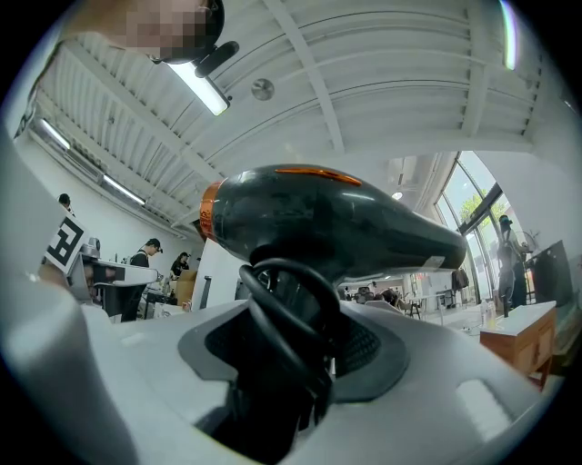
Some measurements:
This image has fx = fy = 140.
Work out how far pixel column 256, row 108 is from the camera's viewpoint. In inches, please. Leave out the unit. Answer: 46.3
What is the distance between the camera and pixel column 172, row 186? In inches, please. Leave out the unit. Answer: 87.6
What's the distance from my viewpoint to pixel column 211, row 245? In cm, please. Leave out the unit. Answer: 212.8
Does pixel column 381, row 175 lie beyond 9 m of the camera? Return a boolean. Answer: false
